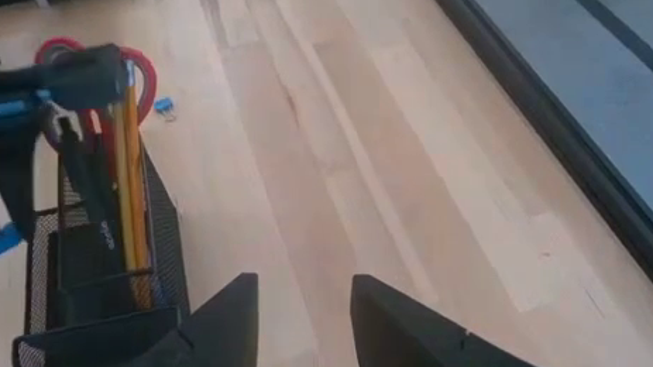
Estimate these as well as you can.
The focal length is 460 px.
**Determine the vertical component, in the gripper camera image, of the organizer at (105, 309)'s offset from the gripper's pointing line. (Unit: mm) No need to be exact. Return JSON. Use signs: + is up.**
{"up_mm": -99}

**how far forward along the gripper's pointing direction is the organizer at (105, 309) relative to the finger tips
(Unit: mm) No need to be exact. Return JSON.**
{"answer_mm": 163}

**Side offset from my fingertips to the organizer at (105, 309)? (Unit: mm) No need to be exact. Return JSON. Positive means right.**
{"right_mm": -114}

